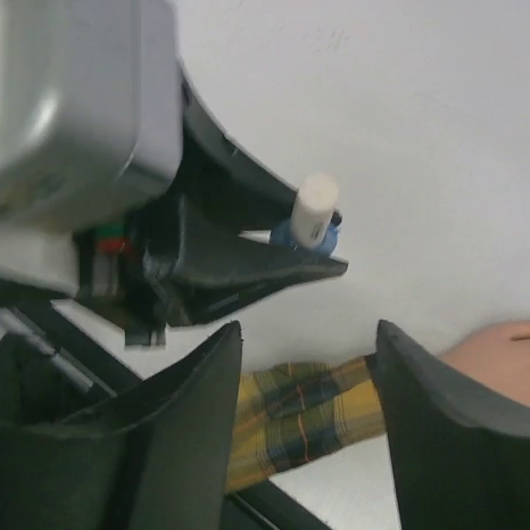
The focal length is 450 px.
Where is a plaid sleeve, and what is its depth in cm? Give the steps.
Location: (303, 410)
Edge pixels: (278, 366), (307, 462)
Apparent span = √((307 − 278)² + (462 − 366)²) = 100 px
True span ≈ 9.1 cm
Distance from the camera = focal length × true span / apparent span = 450 × 9.1 / 100 = 41.0 cm
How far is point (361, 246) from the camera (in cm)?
48.0
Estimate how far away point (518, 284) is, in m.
0.441
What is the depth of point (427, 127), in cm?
50.0
